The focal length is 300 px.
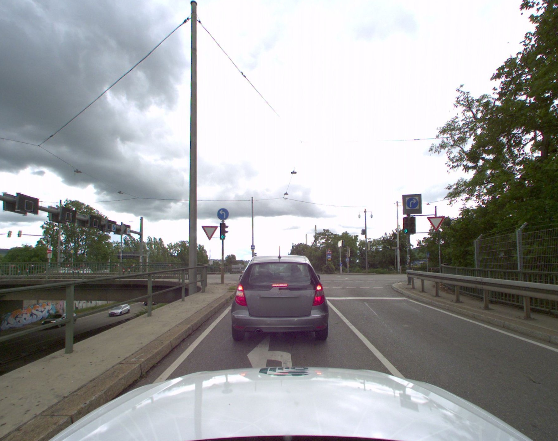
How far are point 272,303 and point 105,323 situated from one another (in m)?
43.7

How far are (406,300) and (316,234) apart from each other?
66.9 meters

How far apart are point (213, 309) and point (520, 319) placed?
7055mm

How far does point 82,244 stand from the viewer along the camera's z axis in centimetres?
7932

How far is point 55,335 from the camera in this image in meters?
32.4

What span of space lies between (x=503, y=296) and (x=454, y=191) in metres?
13.0

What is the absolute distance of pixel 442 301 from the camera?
9.19 meters

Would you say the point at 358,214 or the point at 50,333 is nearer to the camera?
the point at 358,214

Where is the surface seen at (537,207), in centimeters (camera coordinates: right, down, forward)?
(856, -38, 1001)

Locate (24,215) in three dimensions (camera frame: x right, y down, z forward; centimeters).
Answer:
(-1952, -33, 2333)

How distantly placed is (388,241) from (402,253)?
371 centimetres

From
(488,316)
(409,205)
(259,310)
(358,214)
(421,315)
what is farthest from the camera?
(358,214)

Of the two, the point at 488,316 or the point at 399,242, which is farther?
the point at 399,242

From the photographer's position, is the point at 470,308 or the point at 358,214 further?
the point at 358,214

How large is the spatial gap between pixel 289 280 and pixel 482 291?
301 inches

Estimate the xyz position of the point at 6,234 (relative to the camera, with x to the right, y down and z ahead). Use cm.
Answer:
(-4060, 217, 4488)

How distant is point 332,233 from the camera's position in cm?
7388

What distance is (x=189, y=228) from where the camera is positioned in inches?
464

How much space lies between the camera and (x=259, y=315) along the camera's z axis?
198 inches

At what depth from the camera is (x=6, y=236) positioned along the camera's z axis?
147ft

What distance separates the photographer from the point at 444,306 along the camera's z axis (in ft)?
28.0

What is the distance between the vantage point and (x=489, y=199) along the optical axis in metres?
14.1

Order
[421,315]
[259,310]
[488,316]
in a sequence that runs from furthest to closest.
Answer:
[421,315]
[488,316]
[259,310]
